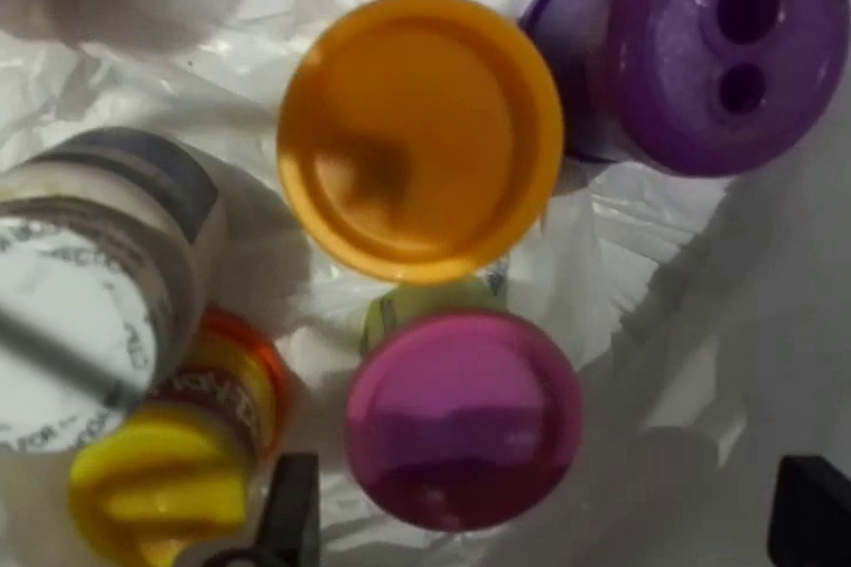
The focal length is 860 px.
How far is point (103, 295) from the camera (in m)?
0.129
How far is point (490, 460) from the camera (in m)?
0.179
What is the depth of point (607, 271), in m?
0.216
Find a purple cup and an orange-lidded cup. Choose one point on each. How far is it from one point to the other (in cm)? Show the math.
Purple cup: pixel (464, 394), depth ≈ 17.3 cm
Orange-lidded cup: pixel (423, 135), depth ≈ 15.2 cm
Difference across the image ≈ 4.8 cm
Depth difference = 17.3 - 15.2 = 2.1 cm
Straight-line distance = sqrt(difference across the image^2 + depth difference^2) = sqrt(4.8^2 + 2.1^2) = 5.2 cm
